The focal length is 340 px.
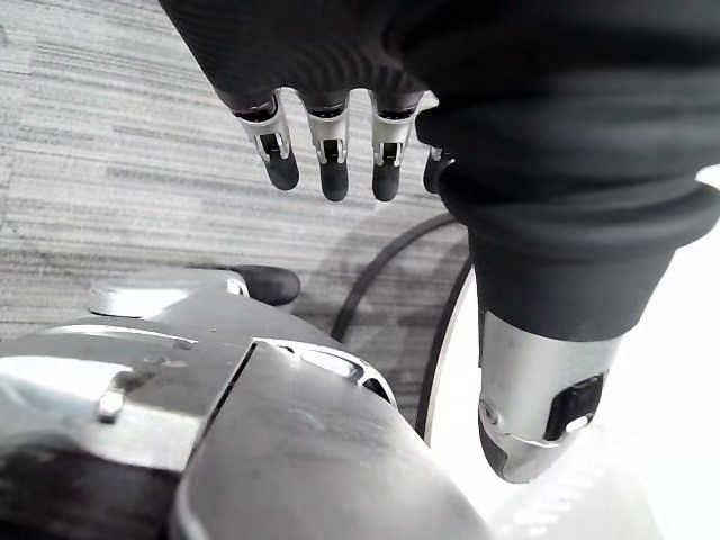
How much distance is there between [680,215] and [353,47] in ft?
0.227

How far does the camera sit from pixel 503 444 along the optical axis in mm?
92

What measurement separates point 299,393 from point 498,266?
0.100m

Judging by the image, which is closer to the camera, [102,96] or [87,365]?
[87,365]

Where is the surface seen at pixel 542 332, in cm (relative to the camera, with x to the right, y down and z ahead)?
(3.7, 1.1, 7.3)

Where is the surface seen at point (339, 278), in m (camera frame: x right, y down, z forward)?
(-0.053, -0.004, 0.604)

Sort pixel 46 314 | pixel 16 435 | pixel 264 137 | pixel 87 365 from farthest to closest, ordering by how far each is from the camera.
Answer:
pixel 46 314 → pixel 264 137 → pixel 87 365 → pixel 16 435

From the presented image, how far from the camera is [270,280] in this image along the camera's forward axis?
56.6 cm

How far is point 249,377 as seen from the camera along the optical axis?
0.462ft

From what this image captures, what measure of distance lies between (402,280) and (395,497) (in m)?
0.545

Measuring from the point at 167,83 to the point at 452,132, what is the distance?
0.663m

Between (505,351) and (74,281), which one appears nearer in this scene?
(505,351)

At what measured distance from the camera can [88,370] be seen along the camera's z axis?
0.115m

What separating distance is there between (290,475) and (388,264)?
0.549m

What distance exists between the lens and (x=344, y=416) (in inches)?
5.23

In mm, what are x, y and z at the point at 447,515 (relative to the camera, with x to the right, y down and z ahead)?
(23, 69, 101)

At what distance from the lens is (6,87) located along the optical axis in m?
0.493

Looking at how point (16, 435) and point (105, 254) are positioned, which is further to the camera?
point (105, 254)

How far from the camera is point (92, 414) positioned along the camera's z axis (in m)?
0.100

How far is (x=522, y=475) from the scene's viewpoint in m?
0.095

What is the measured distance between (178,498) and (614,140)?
0.364 ft

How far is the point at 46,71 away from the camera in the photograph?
0.509m

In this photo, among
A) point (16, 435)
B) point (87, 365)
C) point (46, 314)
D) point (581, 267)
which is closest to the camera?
point (581, 267)
